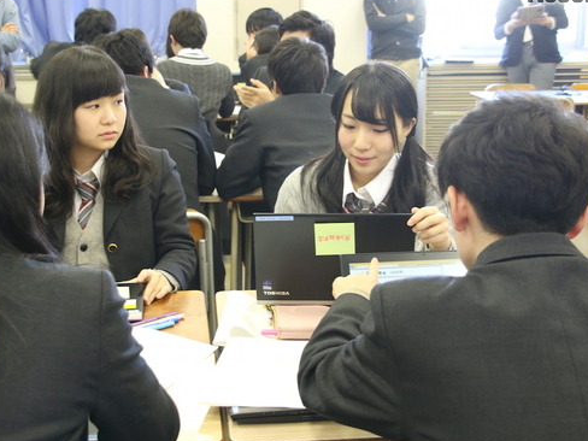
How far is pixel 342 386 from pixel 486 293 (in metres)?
0.28

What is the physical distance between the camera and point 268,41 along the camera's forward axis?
498cm

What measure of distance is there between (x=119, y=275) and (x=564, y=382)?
57.3 inches

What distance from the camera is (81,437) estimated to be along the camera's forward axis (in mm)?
1154

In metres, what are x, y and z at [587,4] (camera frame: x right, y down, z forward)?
(2.93, -2.16, 7.54)

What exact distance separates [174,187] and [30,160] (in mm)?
1116

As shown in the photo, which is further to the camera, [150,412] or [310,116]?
[310,116]

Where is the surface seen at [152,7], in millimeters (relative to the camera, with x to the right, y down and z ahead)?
(-1299, -1951, 6829)

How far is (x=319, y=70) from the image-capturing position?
329 centimetres

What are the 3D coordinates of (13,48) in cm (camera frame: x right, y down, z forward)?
(-200, -123, 530)

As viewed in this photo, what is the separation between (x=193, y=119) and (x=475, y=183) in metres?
2.27

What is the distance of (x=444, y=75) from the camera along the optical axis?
6891 mm

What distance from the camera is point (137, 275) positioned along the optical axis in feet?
7.15

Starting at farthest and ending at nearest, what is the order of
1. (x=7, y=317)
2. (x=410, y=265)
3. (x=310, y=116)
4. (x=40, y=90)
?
(x=310, y=116) > (x=40, y=90) > (x=410, y=265) > (x=7, y=317)

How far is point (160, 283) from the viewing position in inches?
76.8

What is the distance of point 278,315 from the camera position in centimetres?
175

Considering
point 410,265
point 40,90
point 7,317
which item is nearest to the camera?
point 7,317

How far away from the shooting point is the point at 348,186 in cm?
213

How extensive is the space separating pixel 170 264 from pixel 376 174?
2.10 feet

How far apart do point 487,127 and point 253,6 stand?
6197 millimetres

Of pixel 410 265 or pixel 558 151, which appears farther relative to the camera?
pixel 410 265

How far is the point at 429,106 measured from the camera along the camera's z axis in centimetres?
696

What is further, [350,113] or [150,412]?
[350,113]
